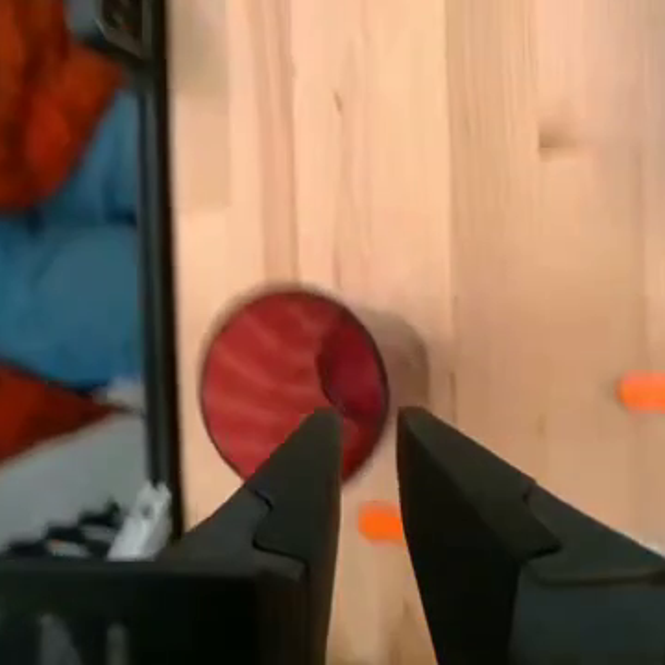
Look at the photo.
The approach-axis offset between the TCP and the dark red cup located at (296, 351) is 13 centimetres.
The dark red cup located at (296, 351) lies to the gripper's left.
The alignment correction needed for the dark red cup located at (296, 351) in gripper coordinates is 2 centimetres to the left and 4 centimetres down.
